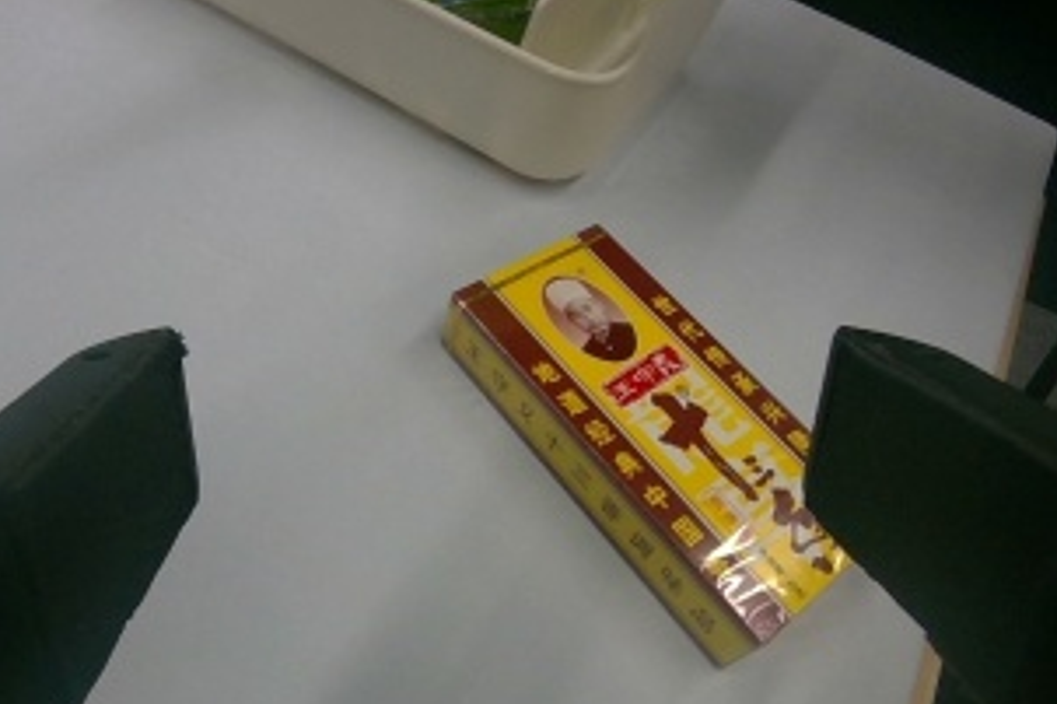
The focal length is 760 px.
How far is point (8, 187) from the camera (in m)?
0.238
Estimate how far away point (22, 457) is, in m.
0.068
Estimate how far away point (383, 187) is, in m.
0.265
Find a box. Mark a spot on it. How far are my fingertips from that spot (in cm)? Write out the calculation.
Where the fingertips would meet: at (488, 377), depth ≈ 10.8 cm
Box: at (673, 446), depth ≈ 19.7 cm
Forward = object depth - fingertip depth = 19.7 - 10.8 = 8.9 cm
Right of the fingertips ≈ 5.2 cm
Down from the fingertips ≈ 1.4 cm
Straight-line distance = sqrt(forward^2 + right^2 + down^2) = sqrt(8.9^2 + 5.2^2 + 1.4^2) = 10.4 cm
